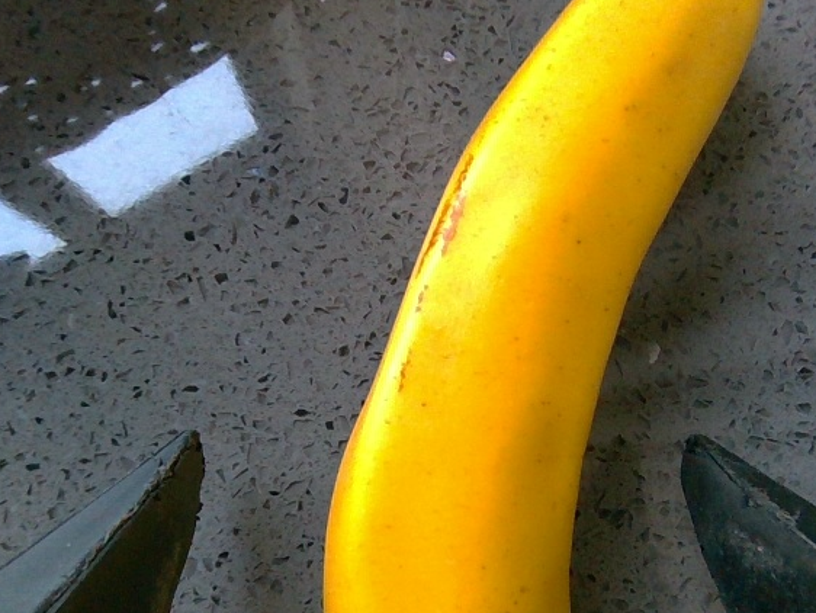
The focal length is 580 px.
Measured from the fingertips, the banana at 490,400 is 1.1 in away.
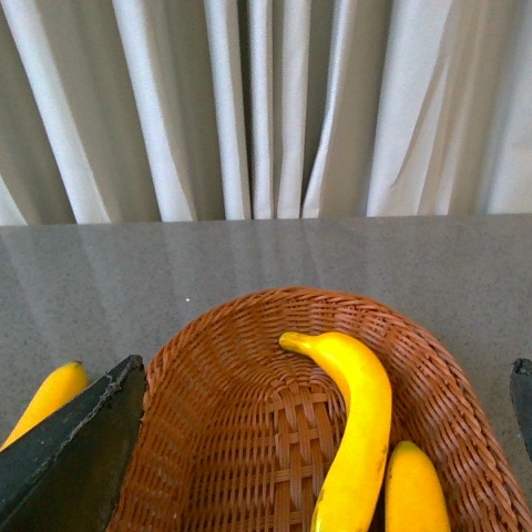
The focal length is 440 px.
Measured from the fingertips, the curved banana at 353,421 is 8.6 in away.
